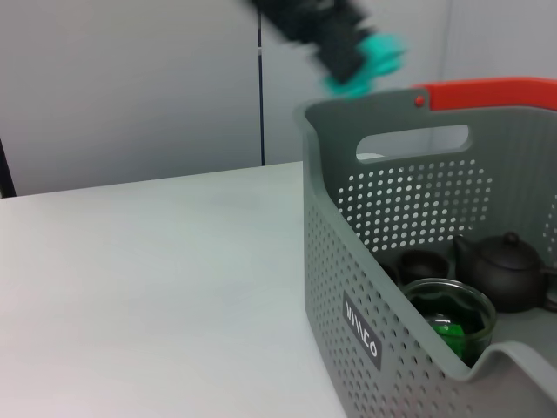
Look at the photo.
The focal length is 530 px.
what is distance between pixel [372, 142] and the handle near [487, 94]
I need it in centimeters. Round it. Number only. 42
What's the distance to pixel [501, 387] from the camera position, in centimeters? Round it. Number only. 20
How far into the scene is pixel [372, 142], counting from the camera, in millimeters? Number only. 890
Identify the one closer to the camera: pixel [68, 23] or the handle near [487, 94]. handle near [487, 94]
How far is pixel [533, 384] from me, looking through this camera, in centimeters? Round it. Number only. 19
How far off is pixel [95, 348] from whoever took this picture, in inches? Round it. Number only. 18
